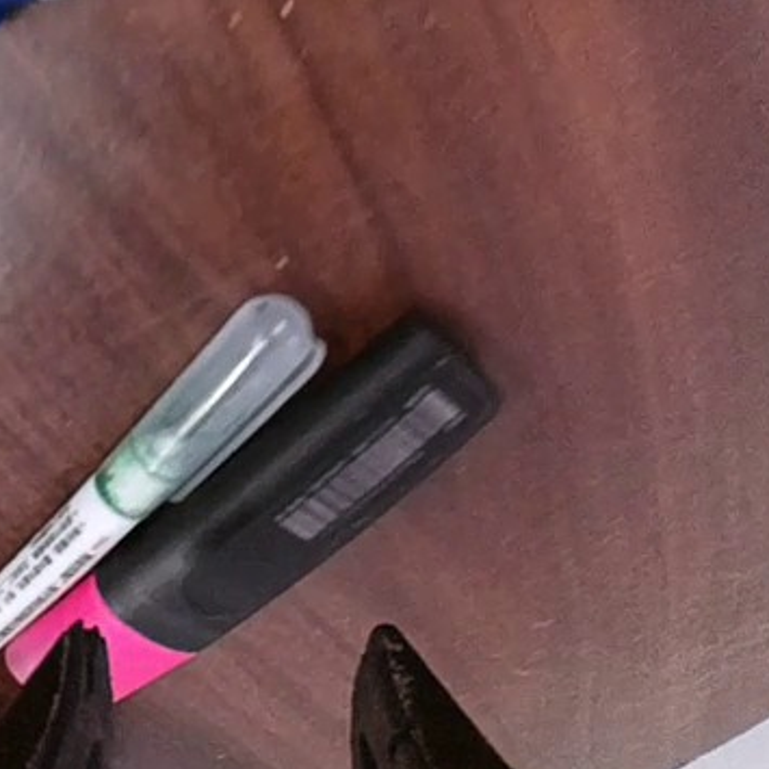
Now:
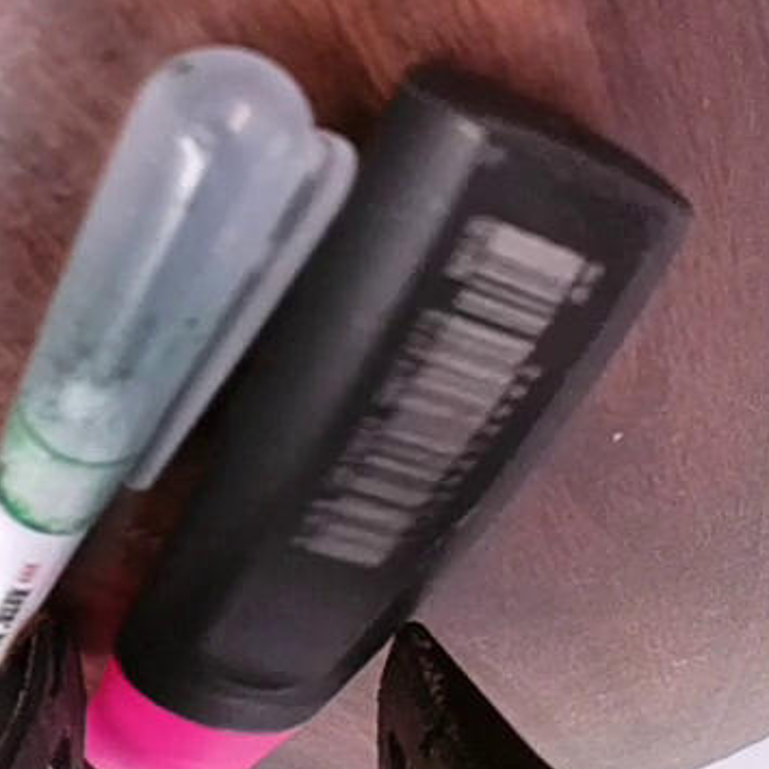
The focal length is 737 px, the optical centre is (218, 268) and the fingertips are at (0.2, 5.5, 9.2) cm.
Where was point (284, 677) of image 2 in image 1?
[222, 608]
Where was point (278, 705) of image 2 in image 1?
[208, 627]
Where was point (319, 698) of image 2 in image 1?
[232, 625]
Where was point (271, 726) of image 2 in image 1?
[191, 644]
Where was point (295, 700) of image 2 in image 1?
[220, 625]
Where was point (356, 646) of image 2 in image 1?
[274, 591]
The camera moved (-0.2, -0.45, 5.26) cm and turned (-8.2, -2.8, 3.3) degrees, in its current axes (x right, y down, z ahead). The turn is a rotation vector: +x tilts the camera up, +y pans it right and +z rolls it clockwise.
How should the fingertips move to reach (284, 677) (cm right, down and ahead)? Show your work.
Match in image 1: (222, 608)
Lens distortion: large, but it has little effect on this depth
Without the rotation = (222, 608) rotated by (8.2, 2.8, -3.3) degrees = (273, 486)
Parallax in y = 486 - 677 = -191 px
Pixels from centre = 486 - 268 = 218 px
Depth = (focal length * move down - pixels from centre * move ahead) / parallax = (737 * (-0.45) - 218 * 5.26) / (-191) = (-331.65 - 1146.68) / (-191) = -1478.33 / (-191) = 7.7 cm
Right of the camera: about 0.8 cm
Down from the camera: about 4.8 cm
Offset = (right, down, depth) - fingertips = (0.8, 4.8, 7.7) - (0.2, 5.5, 9.2) = (0.6, -0.7, -1.5) cm
Between the fingers? maybe
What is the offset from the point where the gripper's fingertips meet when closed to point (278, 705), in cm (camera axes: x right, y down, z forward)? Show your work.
Match in image 1: (208, 627)
Lens distortion: large, but it has little effect on this depth
Without the rotation = (208, 627) rotated by (8.2, 2.8, -3.3) degrees = (260, 504)
Parallax in y = 504 - 705 = -201 px
Pixels from centre = 504 - 268 = 236 px
Depth = (focal length * move down - pixels from centre * move ahead) / parallax = (737 * (-0.45) - 236 * 5.26) / (-201) = (-331.65 - 1241.36) / (-201) = -1573.01 / (-201) = 7.8 cm
Right of the camera: about 0.7 cm
Down from the camera: about 5.3 cm
Offset = (right, down, depth) - fingertips = (0.7, 5.3, 7.8) - (0.2, 5.5, 9.2) = (0.5, -0.2, -1.4) cm
Between the fingers? yes
